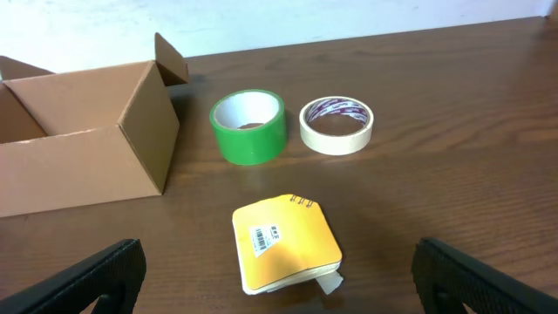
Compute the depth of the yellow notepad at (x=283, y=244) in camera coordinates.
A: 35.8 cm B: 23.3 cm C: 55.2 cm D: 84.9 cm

B

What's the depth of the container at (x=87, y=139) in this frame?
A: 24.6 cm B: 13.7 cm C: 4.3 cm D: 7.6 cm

A

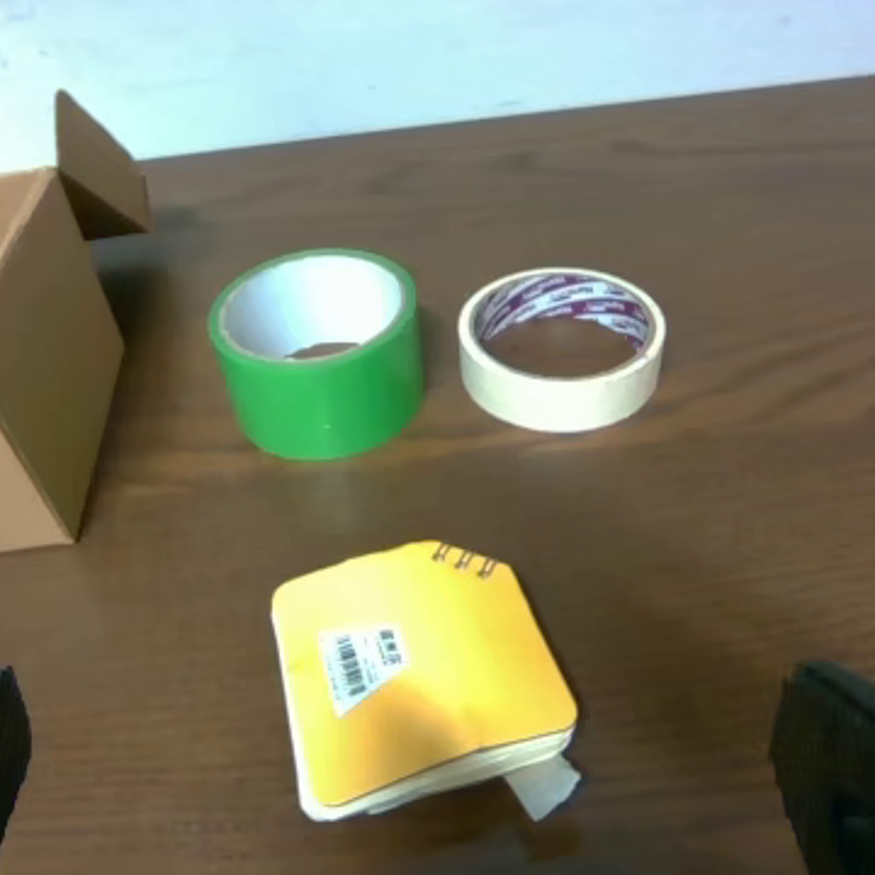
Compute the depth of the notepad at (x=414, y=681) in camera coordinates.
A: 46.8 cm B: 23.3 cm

B

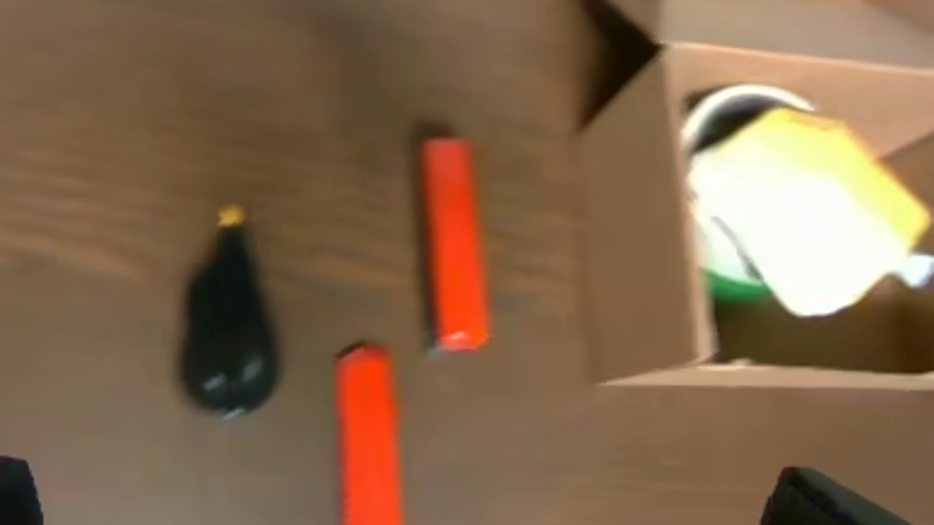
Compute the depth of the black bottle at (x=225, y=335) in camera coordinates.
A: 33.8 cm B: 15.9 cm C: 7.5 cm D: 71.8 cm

A

